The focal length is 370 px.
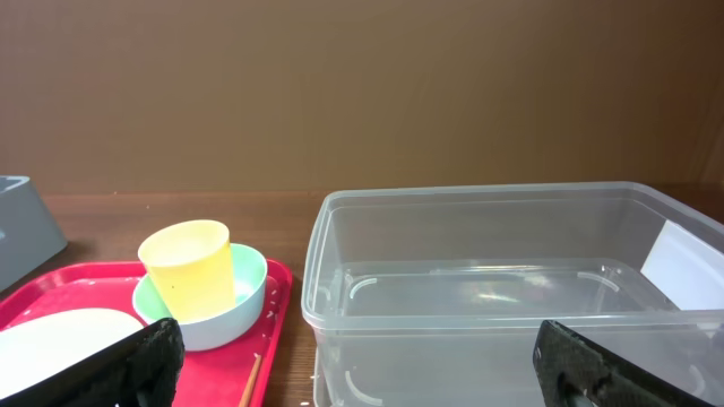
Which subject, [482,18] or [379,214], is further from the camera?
[482,18]

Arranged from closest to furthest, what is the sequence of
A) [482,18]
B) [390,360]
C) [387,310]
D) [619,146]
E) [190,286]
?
[390,360] → [190,286] → [387,310] → [482,18] → [619,146]

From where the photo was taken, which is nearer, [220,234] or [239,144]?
[220,234]

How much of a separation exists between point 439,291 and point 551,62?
0.369 metres

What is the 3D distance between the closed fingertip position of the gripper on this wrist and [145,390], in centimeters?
5.0

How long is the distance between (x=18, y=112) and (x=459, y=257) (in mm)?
748

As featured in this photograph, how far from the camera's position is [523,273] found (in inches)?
15.70

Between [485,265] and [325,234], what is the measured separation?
19.8cm

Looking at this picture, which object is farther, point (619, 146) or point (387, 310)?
point (619, 146)

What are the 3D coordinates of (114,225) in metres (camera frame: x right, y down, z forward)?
(-0.373, 0.035, 0.558)

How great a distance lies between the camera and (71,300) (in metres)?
0.396

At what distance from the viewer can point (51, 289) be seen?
1.355 ft

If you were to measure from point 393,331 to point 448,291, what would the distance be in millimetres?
188

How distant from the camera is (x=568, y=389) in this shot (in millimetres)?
81

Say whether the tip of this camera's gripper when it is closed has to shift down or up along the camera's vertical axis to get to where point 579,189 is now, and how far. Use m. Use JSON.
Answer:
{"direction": "up", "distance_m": 0.048}

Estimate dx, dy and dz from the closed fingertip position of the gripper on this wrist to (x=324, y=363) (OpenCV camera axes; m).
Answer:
(-0.022, 0.070, 0.144)

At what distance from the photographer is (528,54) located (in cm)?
51.2

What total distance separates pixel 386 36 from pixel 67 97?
0.527 metres

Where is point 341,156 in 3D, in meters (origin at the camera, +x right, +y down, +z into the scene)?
(-0.029, -0.076, 0.604)

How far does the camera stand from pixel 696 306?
0.292 metres

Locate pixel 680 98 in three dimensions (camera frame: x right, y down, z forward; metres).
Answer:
(0.460, -0.148, 0.520)

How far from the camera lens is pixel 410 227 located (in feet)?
1.245

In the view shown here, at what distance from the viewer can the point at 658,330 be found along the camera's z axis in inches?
8.06

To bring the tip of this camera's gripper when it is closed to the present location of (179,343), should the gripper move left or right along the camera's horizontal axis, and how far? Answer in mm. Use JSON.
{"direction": "left", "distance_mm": 46}

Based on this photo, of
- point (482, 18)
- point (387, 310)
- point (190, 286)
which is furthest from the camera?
point (482, 18)

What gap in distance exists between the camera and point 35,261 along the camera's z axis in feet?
1.524

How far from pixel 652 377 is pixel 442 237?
1.058ft
